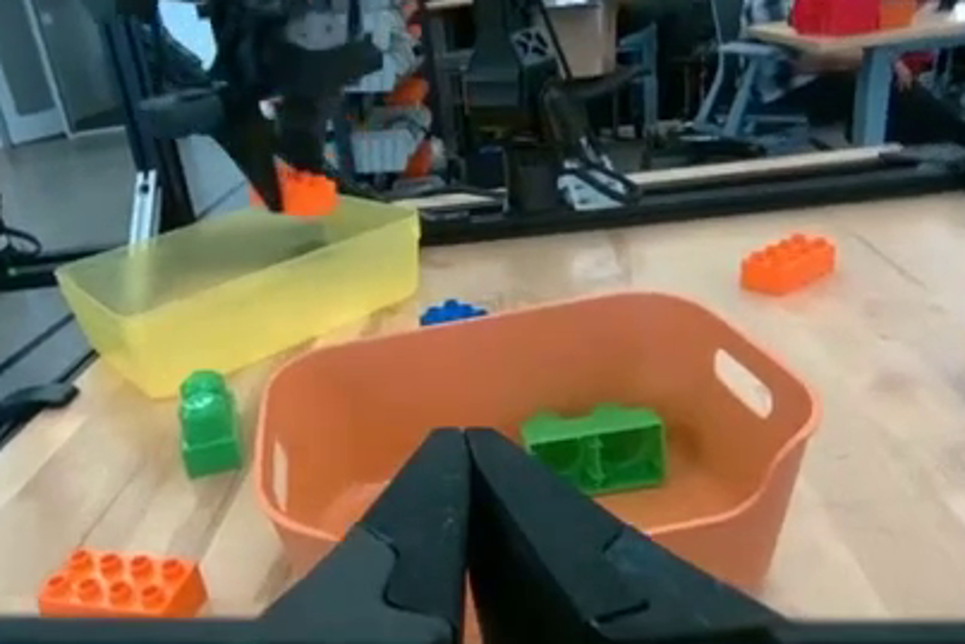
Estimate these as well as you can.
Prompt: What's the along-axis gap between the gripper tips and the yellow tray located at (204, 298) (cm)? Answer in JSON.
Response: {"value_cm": 40}

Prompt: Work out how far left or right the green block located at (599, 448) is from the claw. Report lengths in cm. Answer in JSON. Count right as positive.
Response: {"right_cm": 9}

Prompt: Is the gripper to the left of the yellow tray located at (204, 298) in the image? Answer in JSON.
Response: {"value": false}

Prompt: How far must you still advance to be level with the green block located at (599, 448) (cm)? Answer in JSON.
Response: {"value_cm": 21}

